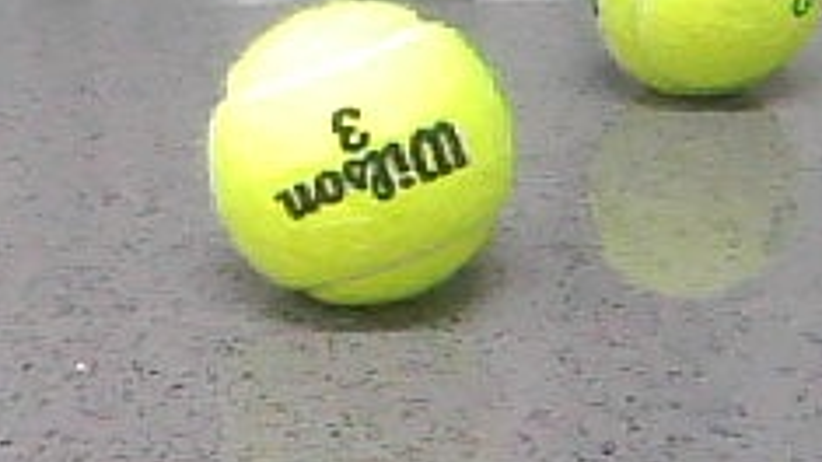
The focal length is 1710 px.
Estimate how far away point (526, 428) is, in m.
0.35
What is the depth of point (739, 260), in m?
0.42
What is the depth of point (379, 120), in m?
0.37
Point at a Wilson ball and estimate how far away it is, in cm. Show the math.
Position in the image: (362, 148)
Opposite edges: (208, 154), (515, 154)
Apparent span = 515 − 208 = 307 px
Actual span ≈ 7.0 cm
Depth = focal length × actual span / apparent span = 1710 × 7.0 / 307 = 39.0 cm
